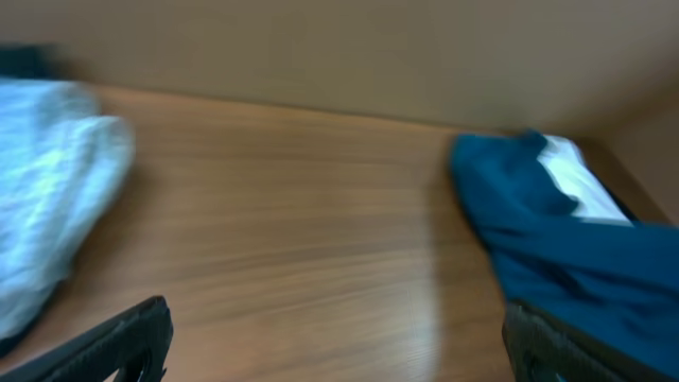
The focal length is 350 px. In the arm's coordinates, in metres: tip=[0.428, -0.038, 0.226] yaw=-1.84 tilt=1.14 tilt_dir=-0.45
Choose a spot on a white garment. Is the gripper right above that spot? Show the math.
White garment: at (67, 146)
Where the gripper would land: below the picture
Offset right in the picture ≈ -0.159 m
Offset up in the picture ≈ 0.150 m
Picture right, in the arm's axes = (cos(yaw), sin(yaw)) = (cos(-1.84), sin(-1.84)) = (-0.266, -0.964)
Picture up, in the arm's axes = (-sin(yaw), cos(yaw)) = (0.964, -0.266)
Move = offset right × picture right + offset up × picture up = -0.159 × (-0.266, -0.964) + 0.150 × (0.964, -0.266) = (0.187, 0.113) m
New position = tip + move = (0.428, -0.038) + (0.187, 0.113) = (0.615, 0.075) m
Distance to move = √(0.187² + 0.113²) = 0.218 m
Lined up (within 0.02 m)? 0.218 ≥ 0.02, so no
